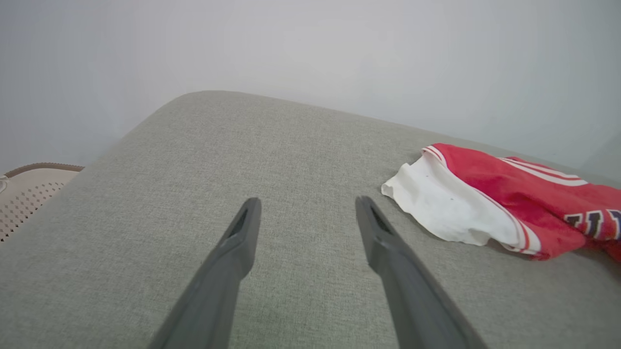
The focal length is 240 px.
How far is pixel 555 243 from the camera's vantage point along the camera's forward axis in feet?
0.69

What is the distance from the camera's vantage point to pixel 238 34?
48.8 centimetres

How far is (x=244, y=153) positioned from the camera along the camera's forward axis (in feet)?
0.96

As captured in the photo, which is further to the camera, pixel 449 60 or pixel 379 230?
pixel 449 60

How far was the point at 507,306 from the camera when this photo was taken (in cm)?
19.1

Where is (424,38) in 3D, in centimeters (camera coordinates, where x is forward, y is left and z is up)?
(47.3, -23.3, 26.1)

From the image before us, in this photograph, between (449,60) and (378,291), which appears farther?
(449,60)

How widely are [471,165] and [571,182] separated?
112 millimetres

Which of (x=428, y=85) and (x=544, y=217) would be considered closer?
(x=544, y=217)

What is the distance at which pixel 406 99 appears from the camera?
55.4 centimetres

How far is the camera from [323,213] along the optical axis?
0.24 m

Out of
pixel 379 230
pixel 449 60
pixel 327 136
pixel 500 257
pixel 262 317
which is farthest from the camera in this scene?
pixel 449 60

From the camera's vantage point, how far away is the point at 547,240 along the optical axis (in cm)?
20.9

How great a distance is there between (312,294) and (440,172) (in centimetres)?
19.4

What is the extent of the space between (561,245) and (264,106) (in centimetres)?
40.3

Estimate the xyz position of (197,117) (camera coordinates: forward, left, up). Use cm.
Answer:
(35.7, 16.7, 7.6)

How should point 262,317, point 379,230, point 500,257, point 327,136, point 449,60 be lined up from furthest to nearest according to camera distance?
point 449,60
point 327,136
point 500,257
point 262,317
point 379,230

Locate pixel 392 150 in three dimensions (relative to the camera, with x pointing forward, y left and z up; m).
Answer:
(0.332, -0.116, 0.024)

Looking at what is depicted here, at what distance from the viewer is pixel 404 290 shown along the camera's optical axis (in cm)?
6.4

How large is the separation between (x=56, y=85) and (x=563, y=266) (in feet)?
3.19

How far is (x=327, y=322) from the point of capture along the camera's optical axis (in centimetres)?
17.3

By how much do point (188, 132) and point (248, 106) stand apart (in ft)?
0.37

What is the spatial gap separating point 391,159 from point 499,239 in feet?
0.47
